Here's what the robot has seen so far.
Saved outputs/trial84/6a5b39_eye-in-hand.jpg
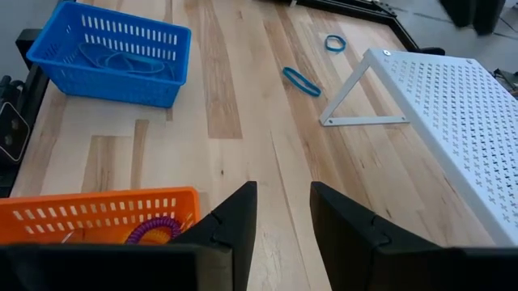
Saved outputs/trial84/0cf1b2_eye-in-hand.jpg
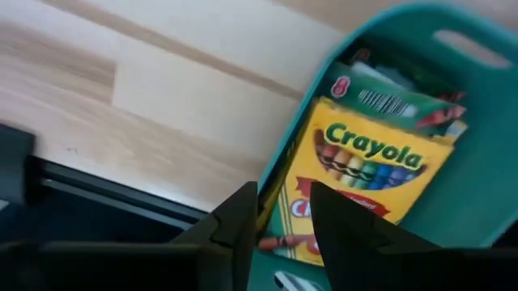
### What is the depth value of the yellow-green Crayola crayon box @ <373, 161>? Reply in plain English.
The yellow-green Crayola crayon box @ <373, 161> sits about 13.8 centimetres away.

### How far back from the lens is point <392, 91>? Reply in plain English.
13.3 centimetres or so.

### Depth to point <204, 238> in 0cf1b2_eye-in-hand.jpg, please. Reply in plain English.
Roughly 6.1 centimetres.

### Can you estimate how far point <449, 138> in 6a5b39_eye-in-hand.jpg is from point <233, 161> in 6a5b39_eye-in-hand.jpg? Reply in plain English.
It comes to 23.4 centimetres.

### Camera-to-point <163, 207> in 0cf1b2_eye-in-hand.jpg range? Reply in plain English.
19.9 centimetres or so.

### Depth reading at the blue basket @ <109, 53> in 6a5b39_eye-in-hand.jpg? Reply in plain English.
36.4 centimetres, roughly.

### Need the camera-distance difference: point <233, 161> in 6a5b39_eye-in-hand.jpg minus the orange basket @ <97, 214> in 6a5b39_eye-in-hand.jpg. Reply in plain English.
Point <233, 161> in 6a5b39_eye-in-hand.jpg is farther by 11.0 centimetres.

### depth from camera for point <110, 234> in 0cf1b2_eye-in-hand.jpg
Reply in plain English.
Close to 21.0 centimetres.

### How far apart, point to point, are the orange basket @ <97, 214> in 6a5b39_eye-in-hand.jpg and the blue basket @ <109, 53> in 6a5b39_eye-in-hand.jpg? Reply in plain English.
Estimated: 24.6 centimetres.

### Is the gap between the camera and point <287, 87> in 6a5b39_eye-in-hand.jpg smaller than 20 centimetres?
No

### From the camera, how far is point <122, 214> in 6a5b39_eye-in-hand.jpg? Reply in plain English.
The camera is 23.0 centimetres from point <122, 214> in 6a5b39_eye-in-hand.jpg.

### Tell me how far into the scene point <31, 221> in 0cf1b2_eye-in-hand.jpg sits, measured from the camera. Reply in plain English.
Estimated at 20.1 centimetres.

